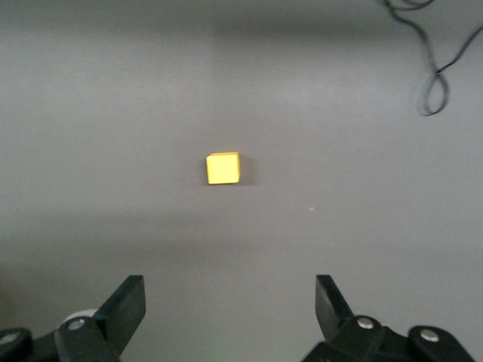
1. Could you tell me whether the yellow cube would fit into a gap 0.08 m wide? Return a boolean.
True
